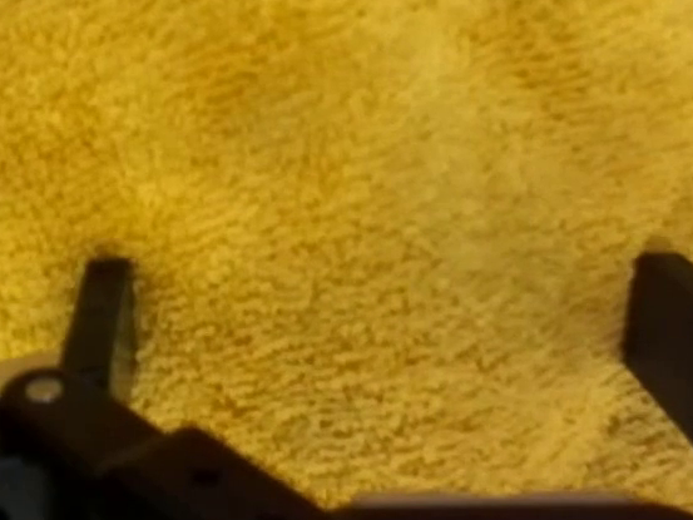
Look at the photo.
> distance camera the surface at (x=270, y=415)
0.170 m
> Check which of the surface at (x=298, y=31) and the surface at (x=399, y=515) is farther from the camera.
the surface at (x=298, y=31)
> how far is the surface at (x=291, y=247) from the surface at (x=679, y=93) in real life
0.072 m
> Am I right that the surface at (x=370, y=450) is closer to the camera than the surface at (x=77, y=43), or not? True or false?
false
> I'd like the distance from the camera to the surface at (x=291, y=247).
0.162 m
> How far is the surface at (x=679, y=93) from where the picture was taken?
0.166 m
